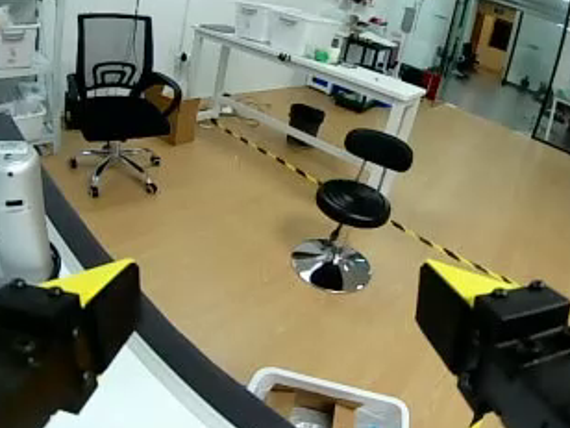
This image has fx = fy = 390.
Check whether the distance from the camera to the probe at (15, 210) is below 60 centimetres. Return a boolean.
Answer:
True
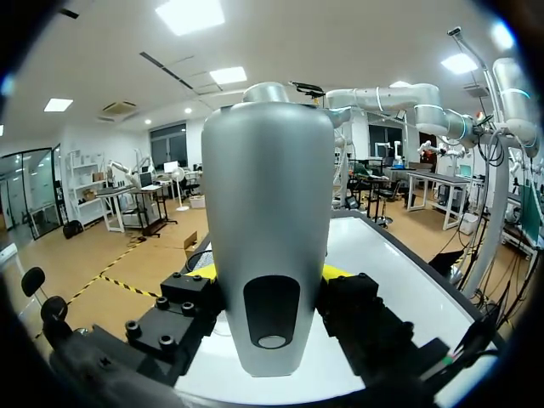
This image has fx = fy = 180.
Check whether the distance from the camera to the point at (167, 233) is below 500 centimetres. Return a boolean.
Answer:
True
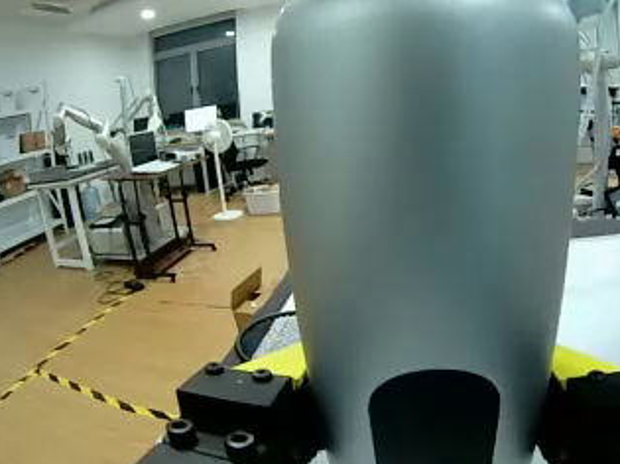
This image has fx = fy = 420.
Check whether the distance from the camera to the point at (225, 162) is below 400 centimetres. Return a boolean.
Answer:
False
